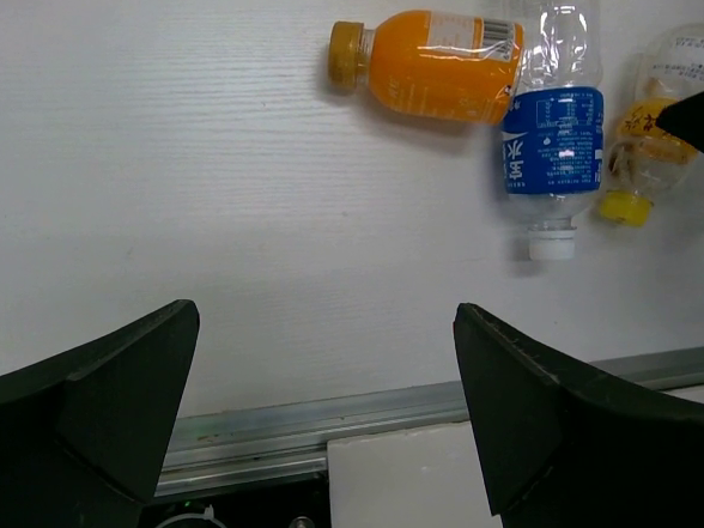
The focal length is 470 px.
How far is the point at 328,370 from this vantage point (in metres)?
0.341

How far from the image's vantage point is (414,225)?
0.347 meters

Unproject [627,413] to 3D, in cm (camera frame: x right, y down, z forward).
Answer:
(3.6, 2.0, 6.3)

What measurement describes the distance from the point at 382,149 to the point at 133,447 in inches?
10.70

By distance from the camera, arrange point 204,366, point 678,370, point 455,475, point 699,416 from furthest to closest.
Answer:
point 678,370 → point 455,475 → point 204,366 → point 699,416

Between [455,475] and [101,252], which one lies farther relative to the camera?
[455,475]

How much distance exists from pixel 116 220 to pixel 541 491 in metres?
0.295

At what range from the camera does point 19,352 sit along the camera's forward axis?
0.295 m

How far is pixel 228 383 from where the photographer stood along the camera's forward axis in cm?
32.6

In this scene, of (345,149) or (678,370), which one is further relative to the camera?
(678,370)

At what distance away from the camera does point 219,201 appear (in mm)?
315

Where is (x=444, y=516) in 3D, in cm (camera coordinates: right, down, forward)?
(7.1, 19.4, 36.2)

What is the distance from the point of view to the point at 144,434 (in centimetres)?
11.2

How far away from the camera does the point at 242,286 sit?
12.71 inches

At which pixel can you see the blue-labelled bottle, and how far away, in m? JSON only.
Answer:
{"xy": [553, 147], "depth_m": 0.307}

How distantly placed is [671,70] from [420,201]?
0.226 m

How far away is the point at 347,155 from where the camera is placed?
1.089 ft

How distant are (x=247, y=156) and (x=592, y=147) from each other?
8.99 inches
